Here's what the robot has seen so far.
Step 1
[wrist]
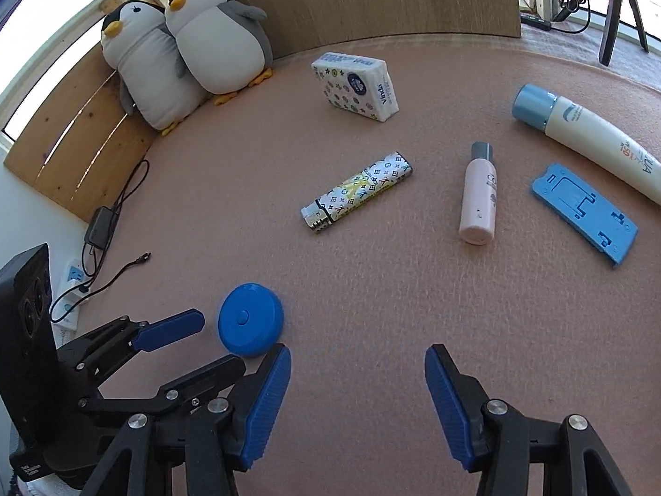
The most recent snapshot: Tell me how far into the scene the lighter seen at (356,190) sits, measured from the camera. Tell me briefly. 18.8 centimetres.
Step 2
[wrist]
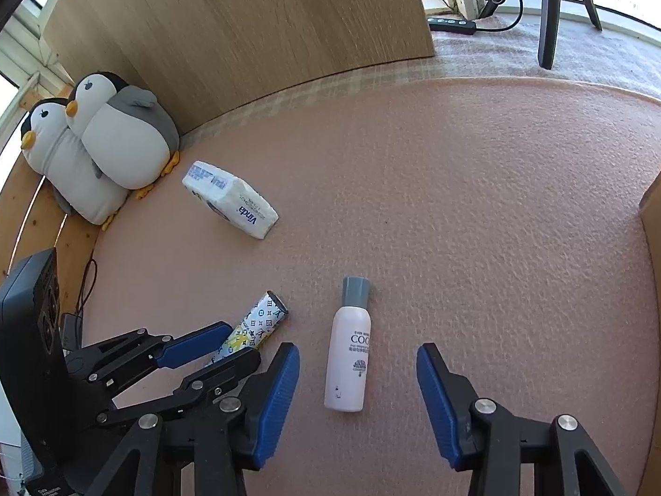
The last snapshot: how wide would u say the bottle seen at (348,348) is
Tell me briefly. 2.1 centimetres, roughly.
